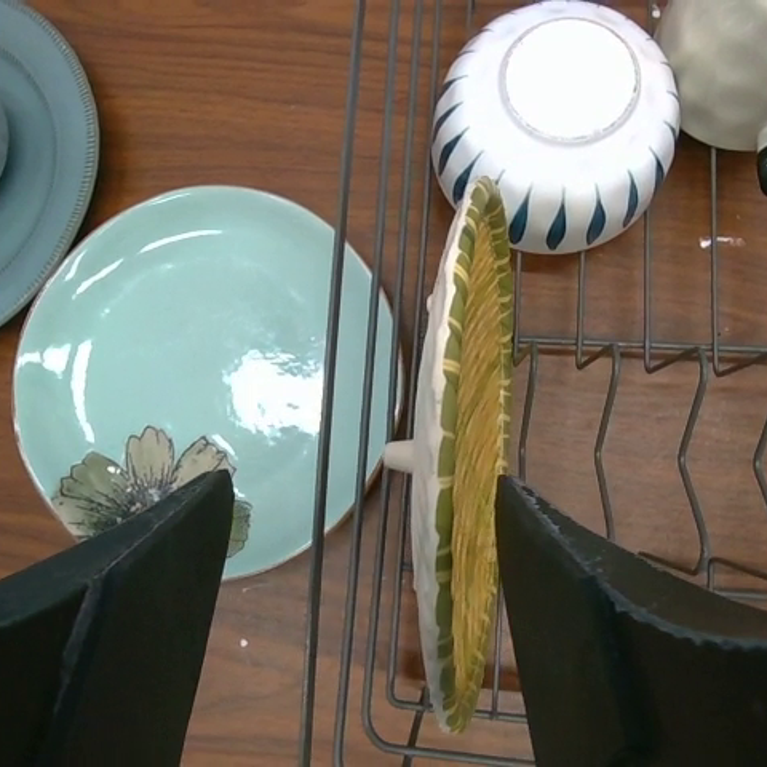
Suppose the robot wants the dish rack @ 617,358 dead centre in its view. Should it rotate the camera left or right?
Right.

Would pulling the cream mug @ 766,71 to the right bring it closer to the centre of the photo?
No.

